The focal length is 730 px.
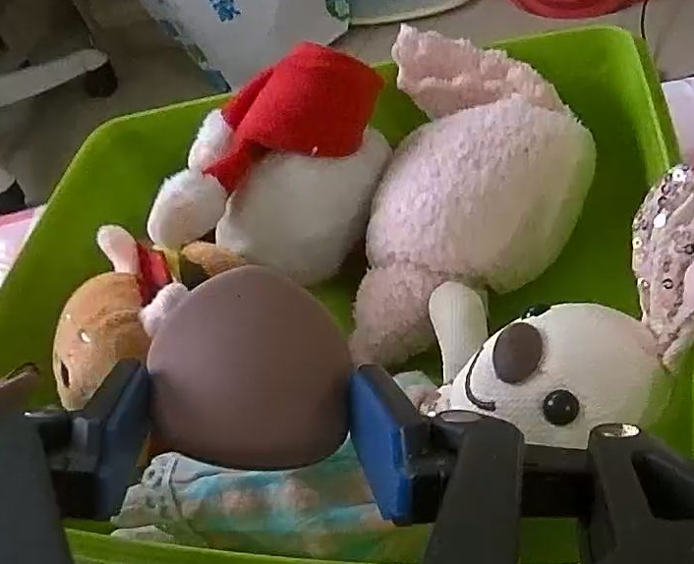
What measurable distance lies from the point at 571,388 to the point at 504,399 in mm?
17

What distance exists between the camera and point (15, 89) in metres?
1.165

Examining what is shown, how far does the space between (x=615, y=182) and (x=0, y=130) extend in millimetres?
1308

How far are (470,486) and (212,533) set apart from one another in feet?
0.365

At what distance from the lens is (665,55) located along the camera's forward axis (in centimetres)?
78.4

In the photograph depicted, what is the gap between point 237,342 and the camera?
132 mm

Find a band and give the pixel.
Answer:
[248,368]

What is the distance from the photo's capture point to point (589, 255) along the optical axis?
0.257m

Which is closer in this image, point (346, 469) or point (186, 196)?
point (346, 469)

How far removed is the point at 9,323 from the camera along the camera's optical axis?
0.264m

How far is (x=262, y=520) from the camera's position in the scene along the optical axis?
0.569 ft

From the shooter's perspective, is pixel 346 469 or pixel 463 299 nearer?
pixel 346 469

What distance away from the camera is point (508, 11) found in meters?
0.968

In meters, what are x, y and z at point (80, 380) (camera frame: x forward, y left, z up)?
(0.218, 0.083, -0.032)

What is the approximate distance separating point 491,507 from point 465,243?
0.159 m

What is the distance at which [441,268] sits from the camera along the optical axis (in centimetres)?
23.3

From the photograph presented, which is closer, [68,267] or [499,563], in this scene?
[499,563]

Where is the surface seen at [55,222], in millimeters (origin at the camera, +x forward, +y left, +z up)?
(296, 124, 24)
